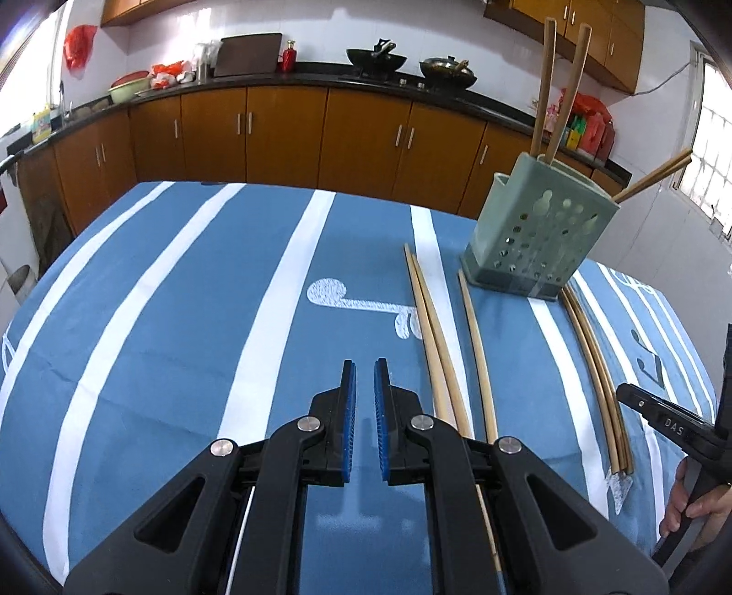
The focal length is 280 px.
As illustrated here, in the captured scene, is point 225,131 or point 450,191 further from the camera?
point 450,191

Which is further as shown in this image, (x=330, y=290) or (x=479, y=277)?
(x=479, y=277)

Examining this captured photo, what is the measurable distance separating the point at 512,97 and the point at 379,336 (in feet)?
6.754

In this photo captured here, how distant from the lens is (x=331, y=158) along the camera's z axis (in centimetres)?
123.0

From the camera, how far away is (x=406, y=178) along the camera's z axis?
1.310 metres

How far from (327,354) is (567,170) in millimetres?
299

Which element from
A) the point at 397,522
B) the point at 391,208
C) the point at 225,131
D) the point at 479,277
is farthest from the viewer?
the point at 225,131

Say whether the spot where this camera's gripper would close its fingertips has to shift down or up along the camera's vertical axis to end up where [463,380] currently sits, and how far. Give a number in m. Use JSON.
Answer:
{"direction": "down", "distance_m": 0.026}

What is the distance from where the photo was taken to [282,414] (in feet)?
0.505

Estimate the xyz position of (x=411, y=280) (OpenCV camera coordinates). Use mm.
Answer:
(43, -16, 262)

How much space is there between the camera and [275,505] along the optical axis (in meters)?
0.045

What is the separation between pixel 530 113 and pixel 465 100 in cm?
58.2

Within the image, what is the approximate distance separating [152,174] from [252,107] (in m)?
0.738

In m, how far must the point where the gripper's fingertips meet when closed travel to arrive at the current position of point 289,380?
0.066

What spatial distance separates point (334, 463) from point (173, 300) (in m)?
0.206

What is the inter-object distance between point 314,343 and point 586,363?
269 millimetres

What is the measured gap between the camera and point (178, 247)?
0.792 feet

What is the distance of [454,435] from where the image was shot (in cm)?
6.8

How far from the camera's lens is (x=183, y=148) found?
1096 millimetres

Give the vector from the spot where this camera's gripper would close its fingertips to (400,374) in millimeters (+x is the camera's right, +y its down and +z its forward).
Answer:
(25, 18, 59)

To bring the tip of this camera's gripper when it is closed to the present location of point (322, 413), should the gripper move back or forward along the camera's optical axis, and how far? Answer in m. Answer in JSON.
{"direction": "back", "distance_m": 0.047}

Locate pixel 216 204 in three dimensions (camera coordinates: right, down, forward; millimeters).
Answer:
(-186, -116, 307)

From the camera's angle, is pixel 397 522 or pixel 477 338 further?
pixel 477 338

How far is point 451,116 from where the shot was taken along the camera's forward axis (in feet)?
3.512

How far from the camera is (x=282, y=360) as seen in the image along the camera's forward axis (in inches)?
7.13

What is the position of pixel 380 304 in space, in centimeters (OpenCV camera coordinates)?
(1.3, 0.5, 23.5)

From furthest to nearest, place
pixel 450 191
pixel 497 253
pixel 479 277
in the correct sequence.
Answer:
pixel 450 191
pixel 479 277
pixel 497 253
